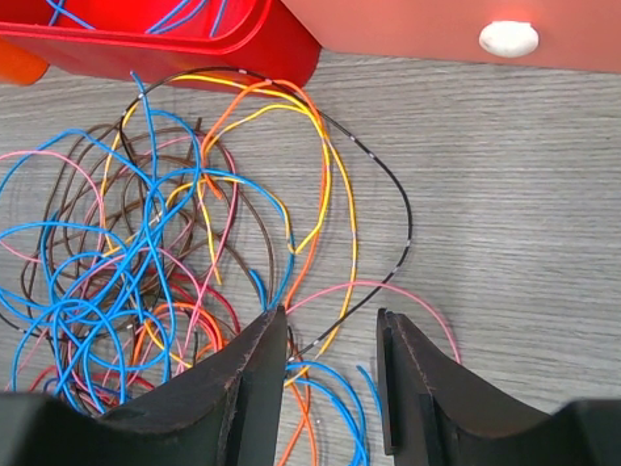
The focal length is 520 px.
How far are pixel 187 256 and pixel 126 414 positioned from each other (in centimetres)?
21.0

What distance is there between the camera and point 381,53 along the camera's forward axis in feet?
0.809

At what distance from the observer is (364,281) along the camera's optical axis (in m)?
0.238

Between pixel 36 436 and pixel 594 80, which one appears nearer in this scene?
pixel 36 436

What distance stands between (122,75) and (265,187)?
11.2 centimetres

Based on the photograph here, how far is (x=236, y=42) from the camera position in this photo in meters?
0.220

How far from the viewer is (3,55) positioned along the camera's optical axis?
0.316 metres

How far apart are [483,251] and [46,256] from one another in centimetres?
25.6

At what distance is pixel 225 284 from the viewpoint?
10.57 inches

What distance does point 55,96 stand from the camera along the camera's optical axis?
1.098ft

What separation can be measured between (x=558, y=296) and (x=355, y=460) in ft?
0.379

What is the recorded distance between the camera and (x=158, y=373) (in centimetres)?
27.9

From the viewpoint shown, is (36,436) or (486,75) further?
(486,75)

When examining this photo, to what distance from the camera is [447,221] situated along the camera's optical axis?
0.228 meters

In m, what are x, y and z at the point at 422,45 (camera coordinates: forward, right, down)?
(0.228, 0.049, -0.082)

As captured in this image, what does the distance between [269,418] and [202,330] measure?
0.163 metres

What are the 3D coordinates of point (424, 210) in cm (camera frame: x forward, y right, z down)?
(23.2, 5.2, -1.0)

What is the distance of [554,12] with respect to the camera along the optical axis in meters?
0.176

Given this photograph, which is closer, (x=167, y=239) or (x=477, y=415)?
(x=477, y=415)

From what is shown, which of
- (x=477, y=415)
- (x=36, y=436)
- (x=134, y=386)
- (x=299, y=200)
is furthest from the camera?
(x=134, y=386)

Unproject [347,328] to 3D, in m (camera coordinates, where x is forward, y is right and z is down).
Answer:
(0.240, 0.017, 0.045)

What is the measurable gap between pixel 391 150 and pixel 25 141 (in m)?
0.242

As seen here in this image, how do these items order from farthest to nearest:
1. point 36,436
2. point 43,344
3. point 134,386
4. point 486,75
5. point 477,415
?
point 43,344 > point 134,386 > point 486,75 > point 477,415 > point 36,436
